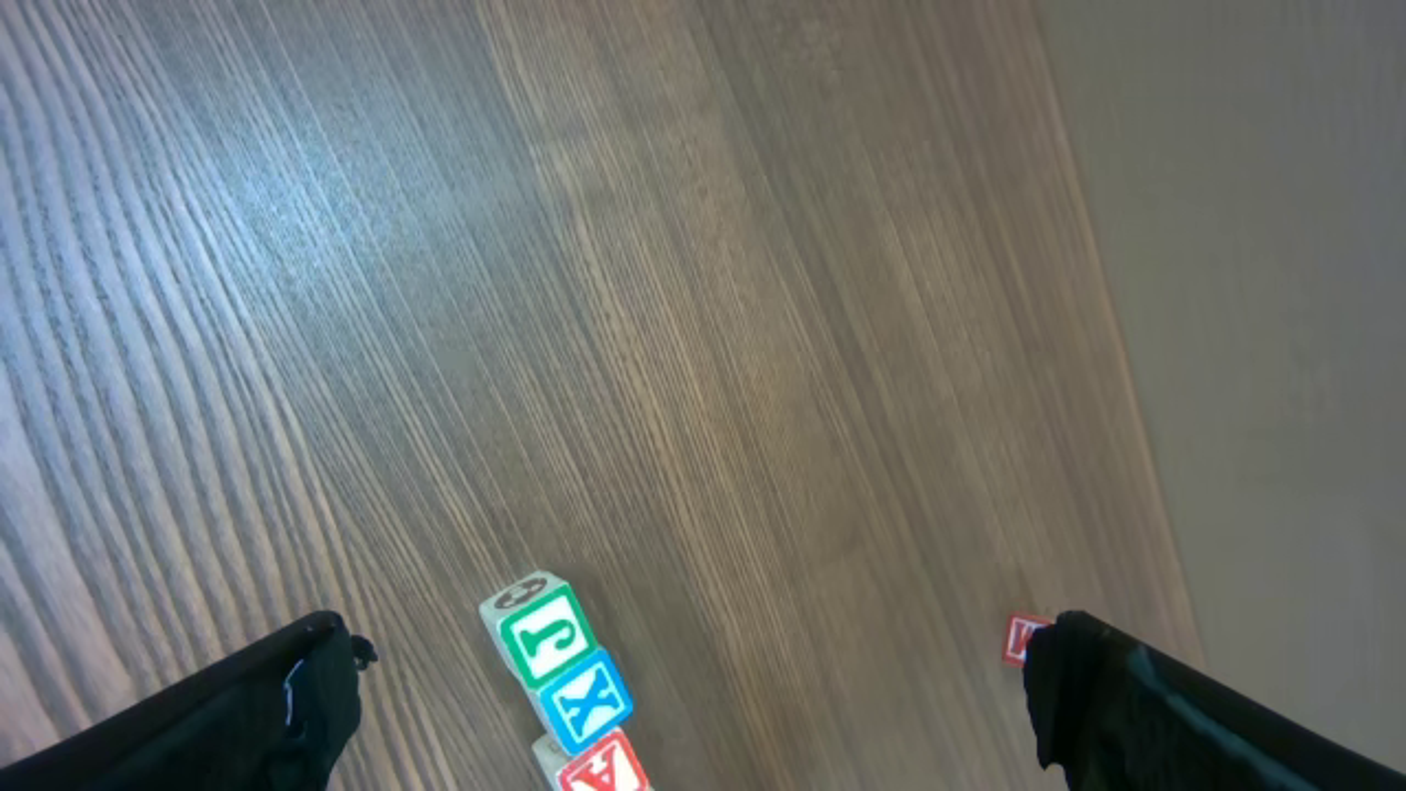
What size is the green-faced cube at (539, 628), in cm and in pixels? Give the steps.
Physical span: about 3.8 cm
Edge pixels: (514, 583), (564, 671)
Span in pixels = sqrt((564 - 514)^2 + (671 - 583)^2) = 101 px
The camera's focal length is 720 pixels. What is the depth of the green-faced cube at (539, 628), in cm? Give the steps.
Distance = focal length * physical span / span in pixels = 720 * 3.8 / 101 = 27.1 cm
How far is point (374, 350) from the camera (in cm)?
26.3
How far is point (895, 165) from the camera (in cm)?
40.4
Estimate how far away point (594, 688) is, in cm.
26.7
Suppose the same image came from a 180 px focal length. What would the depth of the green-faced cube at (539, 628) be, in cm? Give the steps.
Distance = focal length * physical span / span in pixels = 180 * 3.8 / 101 = 6.8 cm
